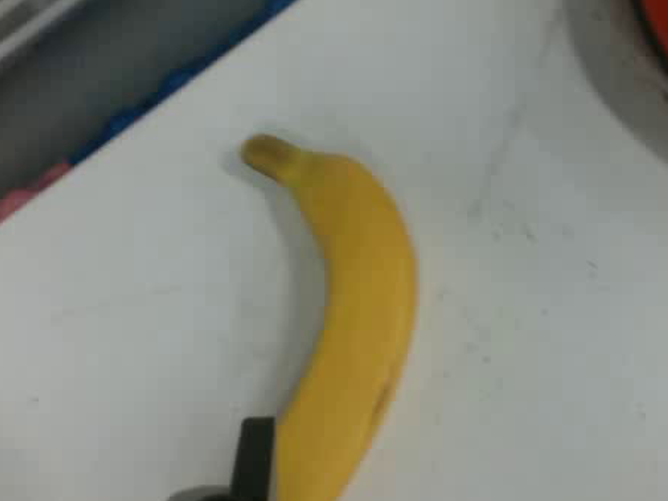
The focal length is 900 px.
Estimate the real-world distance between the banana at pixel column 348, row 329 and the spot at column 344, row 30. [m]
Around 0.15 m
Distance of the banana at pixel column 348, row 329 from the lens? [m]
Around 0.38 m
Q: distance between the spot at column 387, row 430 and the spot at column 634, row 460? [m]
Around 0.10 m
So how far away from us is the spot at column 161, row 384 in this picture? [m]
Around 0.40 m
Quick one: depth of the spot at column 167, row 425? [m]
Around 0.40 m
How far do you reckon the spot at column 161, row 384 is from the spot at column 665, row 483? [m]
Around 0.22 m
distance from camera to the spot at column 344, row 30? [m]
Around 0.44 m
Let me know the depth of the spot at column 665, row 483. [m]
Around 0.38 m
